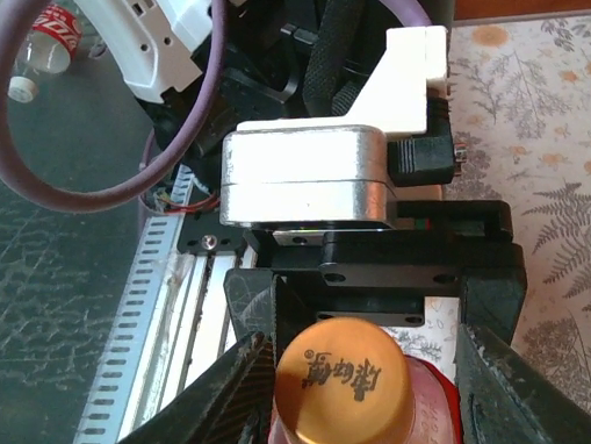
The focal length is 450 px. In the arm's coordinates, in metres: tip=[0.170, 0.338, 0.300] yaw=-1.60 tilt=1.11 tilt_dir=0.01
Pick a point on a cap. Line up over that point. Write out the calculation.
Cap: pixel (344, 387)
Where the gripper would land: (366, 348)
Offset right in the image ~ -0.004 m
Offset up in the image ~ -0.009 m
Image right, in the arm's axes = (cos(yaw), sin(yaw)) = (cos(-1.60), sin(-1.60)) = (-0.029, -1.000)
Image up, in the arm's axes = (-sin(yaw), cos(yaw)) = (1.000, -0.029)
Move = offset right * image right + offset up * image up = -0.004 * (-0.029, -1.000) + (-0.009) * (1.000, -0.029) = (-0.009, 0.004) m
New position = tip + move = (0.170, 0.338) + (-0.009, 0.004) = (0.161, 0.342) m
Length of the move = sqrt((-0.009)**2 + 0.004**2) = 0.010 m
Lined up to begin with (within 0.02 m)? 0.010 < 0.02, so yes
